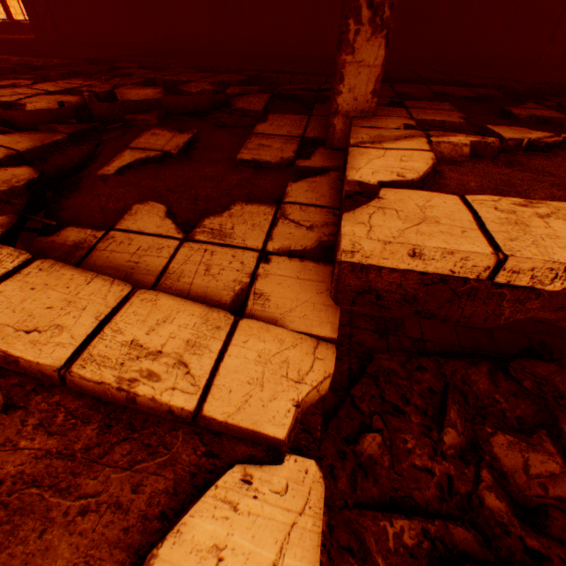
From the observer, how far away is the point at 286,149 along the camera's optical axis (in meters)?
2.77

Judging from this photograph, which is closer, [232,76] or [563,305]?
[563,305]

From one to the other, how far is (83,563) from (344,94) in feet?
10.3

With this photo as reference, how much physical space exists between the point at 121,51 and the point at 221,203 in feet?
27.0

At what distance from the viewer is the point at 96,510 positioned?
0.91 m

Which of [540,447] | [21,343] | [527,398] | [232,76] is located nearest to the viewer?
[21,343]

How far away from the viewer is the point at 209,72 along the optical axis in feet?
16.6

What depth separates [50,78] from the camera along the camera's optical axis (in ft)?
14.0

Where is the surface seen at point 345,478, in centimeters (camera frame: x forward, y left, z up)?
(268, -59, -186)

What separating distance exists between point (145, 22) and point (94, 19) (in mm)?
1753

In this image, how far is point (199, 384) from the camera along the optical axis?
1.20m

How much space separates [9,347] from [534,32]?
11.7 m

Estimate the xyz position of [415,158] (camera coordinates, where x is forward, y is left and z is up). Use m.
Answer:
(1.65, -0.77, 0.73)

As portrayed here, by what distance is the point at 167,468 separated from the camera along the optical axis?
1.03m

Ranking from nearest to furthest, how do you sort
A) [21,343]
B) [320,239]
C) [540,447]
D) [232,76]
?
[21,343]
[320,239]
[540,447]
[232,76]

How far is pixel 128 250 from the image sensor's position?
189 cm

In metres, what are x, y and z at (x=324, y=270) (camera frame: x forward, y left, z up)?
(1.78, -0.26, 0.08)

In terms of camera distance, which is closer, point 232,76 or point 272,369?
point 272,369

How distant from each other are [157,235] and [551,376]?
3.74 meters

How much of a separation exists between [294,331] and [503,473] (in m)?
2.73

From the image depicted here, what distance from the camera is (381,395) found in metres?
3.31

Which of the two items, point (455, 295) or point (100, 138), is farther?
point (100, 138)

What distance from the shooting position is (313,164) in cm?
260
